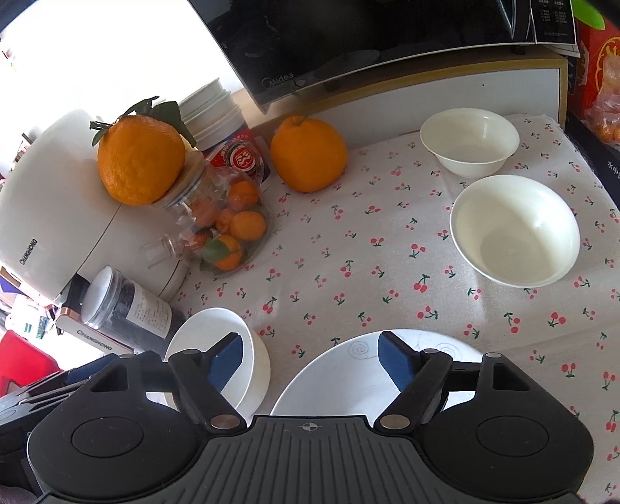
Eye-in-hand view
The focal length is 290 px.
Looking through the camera, point (159, 173) is about 0.241 m away.
The camera sees point (402, 405) at a depth of 0.063 m.
The z-distance from the camera to point (486, 312) is 0.200 m.
